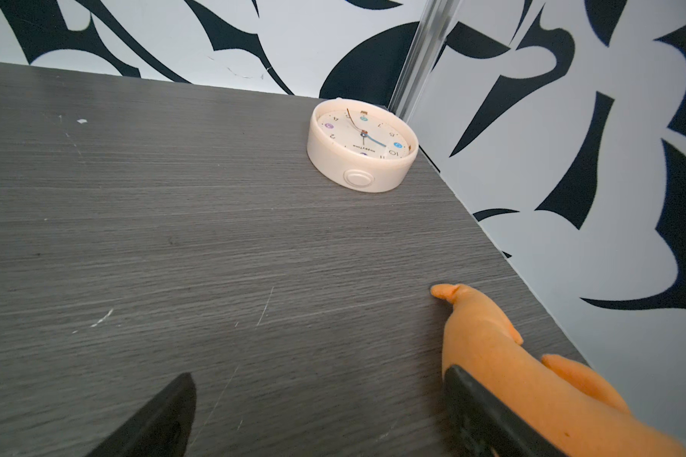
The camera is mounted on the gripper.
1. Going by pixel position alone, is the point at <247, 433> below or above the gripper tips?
below
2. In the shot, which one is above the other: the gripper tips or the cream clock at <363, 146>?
the cream clock at <363, 146>
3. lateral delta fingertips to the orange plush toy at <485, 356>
0.080 meters to the right
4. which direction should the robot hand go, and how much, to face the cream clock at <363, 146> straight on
0.034 meters to the right, 0.040 meters up
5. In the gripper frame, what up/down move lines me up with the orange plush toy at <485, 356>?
0.025 meters down
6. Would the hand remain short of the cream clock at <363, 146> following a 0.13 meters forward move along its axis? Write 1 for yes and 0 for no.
1
